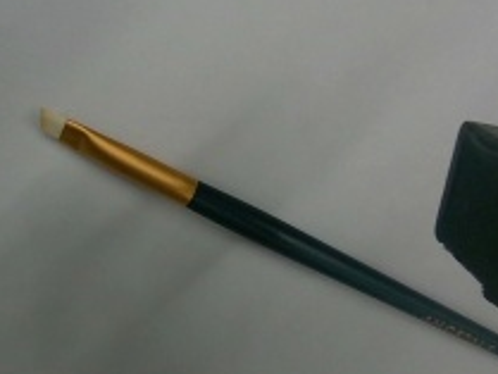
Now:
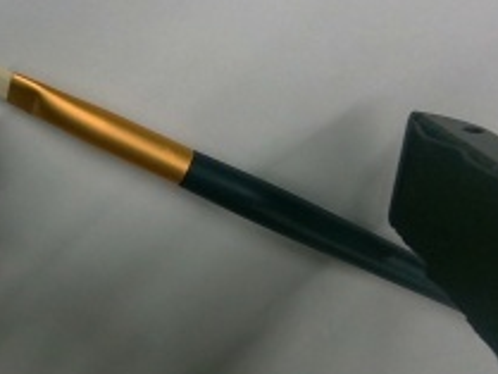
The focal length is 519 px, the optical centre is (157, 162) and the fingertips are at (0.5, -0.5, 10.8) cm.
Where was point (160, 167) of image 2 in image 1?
[171, 191]
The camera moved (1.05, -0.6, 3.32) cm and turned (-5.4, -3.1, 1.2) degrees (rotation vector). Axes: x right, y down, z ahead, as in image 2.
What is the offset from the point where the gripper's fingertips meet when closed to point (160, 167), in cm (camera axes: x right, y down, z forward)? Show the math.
Match in image 1: (171, 191)
Lens distortion: small
With the camera's turn undone = (171, 191) rotated by (5.4, 3.1, -1.2) degrees = (199, 141)
Parallax in x = 199 − 160 = 39 px
Pixels from centre = 199 − 157 = 42 px
Depth = (focal length × move right − pixels from centre × move ahead) ÷ parallax = (519 × 1.05 − 42 × 3.32) ÷ 39 = (544.95 − 139.44) ÷ 39 = 405.51 ÷ 39 = 10.4 cm
Right of the camera = (x − centre x) × depth ÷ focal length = (160 − 157) × 10.4 ÷ 519 = 0.1 cm
Down from the camera = (y − centre y) × depth ÷ focal length = (167 − 162) × 10.4 ÷ 519 = 0.1 cm
From the fingertips = (right, down, depth) − fingertips = (0.1, 0.1, 10.4) − (0.5, -0.5, 10.8) = (-0.4, 0.6, -0.4) cm
Between the fingers? yes
